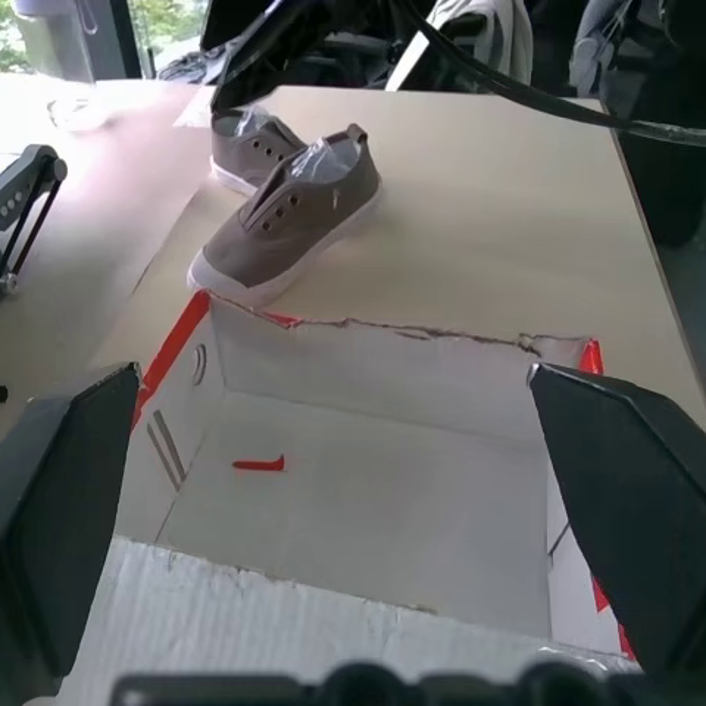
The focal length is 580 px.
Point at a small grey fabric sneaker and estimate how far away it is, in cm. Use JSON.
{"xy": [319, 194], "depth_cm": 39.3}
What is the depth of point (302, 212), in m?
0.396
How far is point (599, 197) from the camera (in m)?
0.489
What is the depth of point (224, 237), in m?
0.414
